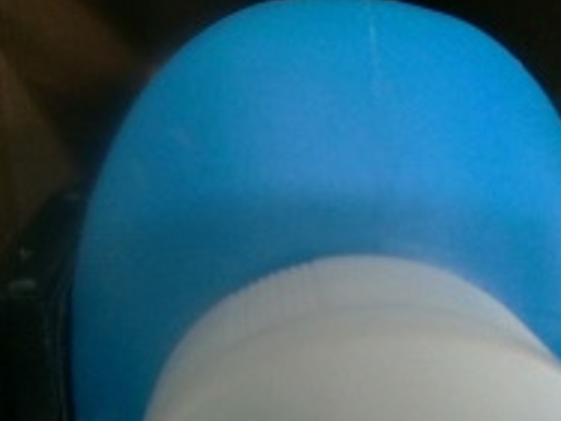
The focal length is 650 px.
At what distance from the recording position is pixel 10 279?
0.07 metres

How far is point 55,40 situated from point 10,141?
0.03 m

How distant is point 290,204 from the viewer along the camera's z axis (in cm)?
6.1

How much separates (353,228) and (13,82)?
0.05 metres

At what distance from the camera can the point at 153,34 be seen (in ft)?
0.71

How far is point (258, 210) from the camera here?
6.1 cm

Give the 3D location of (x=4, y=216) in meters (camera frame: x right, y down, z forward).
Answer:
(-0.035, 0.001, 0.080)

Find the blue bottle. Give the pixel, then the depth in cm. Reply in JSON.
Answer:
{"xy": [335, 195], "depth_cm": 6.2}

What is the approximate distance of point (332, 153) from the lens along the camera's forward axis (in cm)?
6.1

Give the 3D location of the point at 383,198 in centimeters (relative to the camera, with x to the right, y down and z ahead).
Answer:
(1.0, -0.1, 6.2)

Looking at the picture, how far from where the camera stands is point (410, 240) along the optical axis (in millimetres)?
63

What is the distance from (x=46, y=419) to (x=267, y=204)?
1.31 inches

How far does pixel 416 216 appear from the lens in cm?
6.3

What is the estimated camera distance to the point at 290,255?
6.1cm

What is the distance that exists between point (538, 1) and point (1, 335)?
94mm
